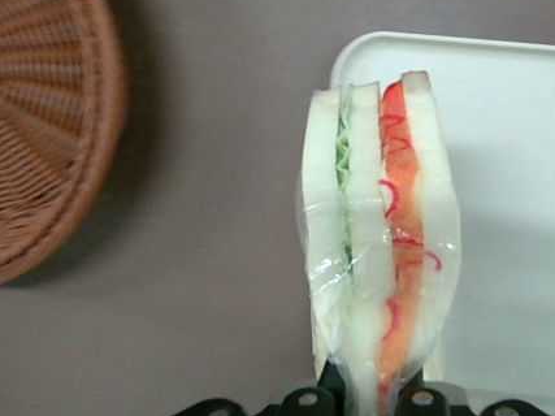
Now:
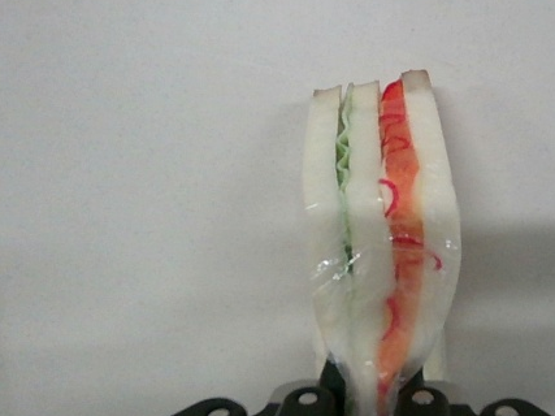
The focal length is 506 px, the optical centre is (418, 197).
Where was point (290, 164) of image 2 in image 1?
[547, 209]
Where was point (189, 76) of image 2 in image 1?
[494, 145]
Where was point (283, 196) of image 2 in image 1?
[539, 229]
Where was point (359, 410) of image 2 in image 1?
moved
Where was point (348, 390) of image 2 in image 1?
on the gripper
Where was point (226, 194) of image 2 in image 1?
[503, 222]
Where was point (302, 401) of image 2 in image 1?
on the gripper
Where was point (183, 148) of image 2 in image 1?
[482, 190]
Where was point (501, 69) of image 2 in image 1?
out of view
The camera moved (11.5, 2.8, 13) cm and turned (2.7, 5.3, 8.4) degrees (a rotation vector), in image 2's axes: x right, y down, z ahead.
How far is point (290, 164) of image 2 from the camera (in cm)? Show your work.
Same point in image 1: (547, 209)
Lens distortion: small
With the camera's turn undone = (547, 209) rotated by (-2.7, -5.3, -8.4) degrees = (501, 217)
Disparity in x = 501 - 290 = 211 px
Pixels from centre = 501 - 418 = 83 px
Depth = (focal length × move right - pixels from centre × move ahead) / disparity = (506 × 11.5 - 83 × 13) / 211 = (5819 - 1079) / 211 = 4740 / 211 = 22.5 cm
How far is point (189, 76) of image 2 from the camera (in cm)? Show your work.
Same point in image 1: (494, 145)
Lens distortion: small
With the camera's turn undone = (494, 145) rotated by (-2.7, -5.3, -8.4) degrees = (440, 162)
Disparity in x = 440 - 189 = 251 px
Pixels from centre = 440 - 418 = 22 px
Depth = (focal length × move right - pixels from centre × move ahead) / disparity = (506 × 11.5 - 22 × 13) / 251 = (5819 - 286) / 251 = 5533 / 251 = 22.0 cm
